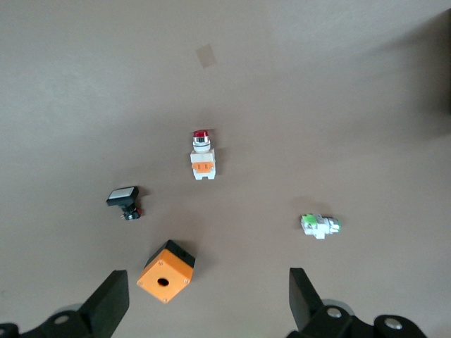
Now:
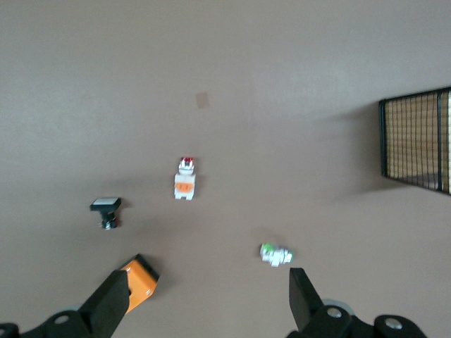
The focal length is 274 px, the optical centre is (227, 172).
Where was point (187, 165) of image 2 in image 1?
[201, 140]
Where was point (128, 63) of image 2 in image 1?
[106, 24]
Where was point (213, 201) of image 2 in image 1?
[240, 176]
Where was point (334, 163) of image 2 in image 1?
[386, 109]
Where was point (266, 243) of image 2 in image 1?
[307, 214]
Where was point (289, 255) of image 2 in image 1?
[336, 224]
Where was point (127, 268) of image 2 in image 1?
[157, 260]
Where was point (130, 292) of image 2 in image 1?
[167, 283]
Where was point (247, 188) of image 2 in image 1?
[278, 155]
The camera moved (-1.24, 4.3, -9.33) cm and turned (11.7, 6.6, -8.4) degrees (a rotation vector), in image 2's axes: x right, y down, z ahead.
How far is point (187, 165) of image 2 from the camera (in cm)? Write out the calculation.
Match in image 1: (201, 140)
Lens distortion: small
Corrected for the turn = (201, 140) rotated by (-11.7, -6.6, 8.4) degrees = (170, 190)
Parallax in y = 190 - 165 = 25 px
Pixels from centre = 190 - 172 = 18 px
Depth = (focal length × move down - pixels from centre × move ahead) / parallax = (274 × 4.3 - 18 × (-9.33)) / 25 = (1178.2 - (-167.94)) / 25 = 1346.14 / 25 = 53.8 cm
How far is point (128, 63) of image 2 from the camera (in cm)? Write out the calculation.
Match in image 1: (106, 24)
Lens distortion: small
Corrected for the turn = (106, 24) rotated by (-11.7, -6.6, 8.4) degrees = (98, 67)
Parallax in x = 98 - 128 = -30 px
Pixels from centre = 98 - 227 = -129 px
Depth = (focal length × move right - pixels from centre × move ahead) / parallax = (274 × (-1.24) - (-129) × (-9.33)) / (-30) = (-339.76 - 1203.57) / (-30) = -1543.33 / (-30) = 51.4 cm
